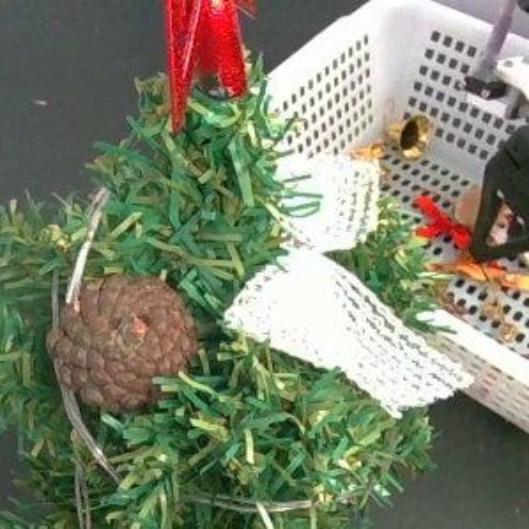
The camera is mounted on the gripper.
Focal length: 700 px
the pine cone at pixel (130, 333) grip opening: 3.1 cm
